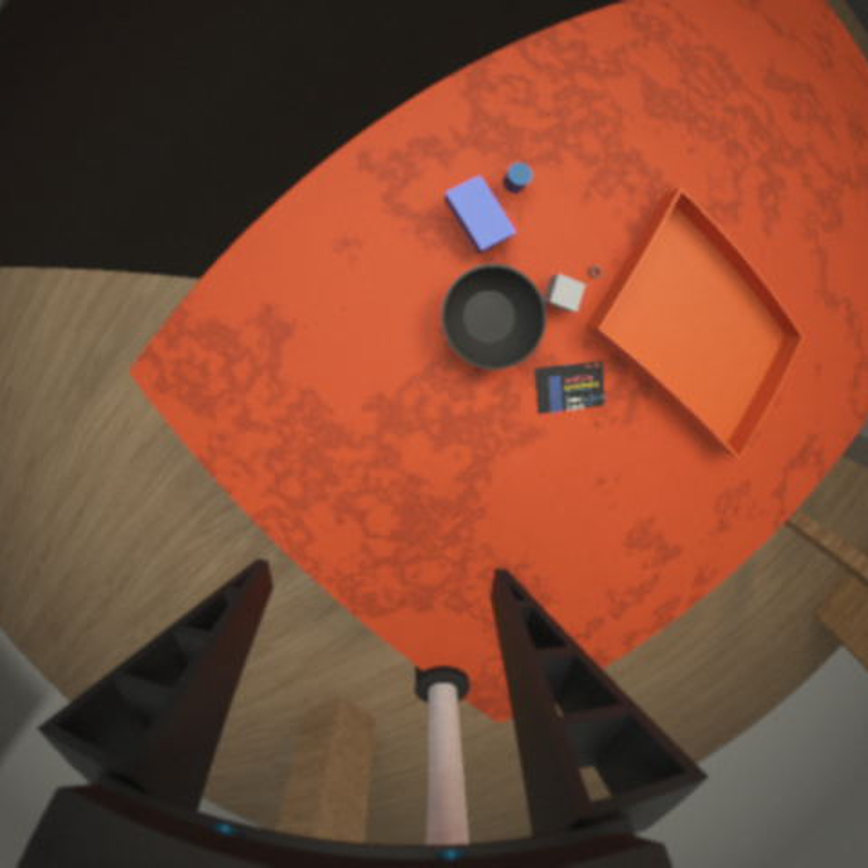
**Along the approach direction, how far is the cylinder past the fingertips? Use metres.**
In the pointing direction, the distance still to close between the jaws and the cylinder is 0.296 m.

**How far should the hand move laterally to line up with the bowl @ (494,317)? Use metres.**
Relative to the jaws, the side-to-side position of the bowl is 0.098 m right.

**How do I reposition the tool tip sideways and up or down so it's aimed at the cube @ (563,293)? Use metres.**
In the plane perpendicular to the gripper's axis, the tool must move to align with the cube @ (563,293) by 0.165 m right and 0.114 m up.

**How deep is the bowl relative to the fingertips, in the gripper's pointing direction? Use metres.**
Moving straight along its axis, the tool tip reaches the level of the bowl after 0.321 m.

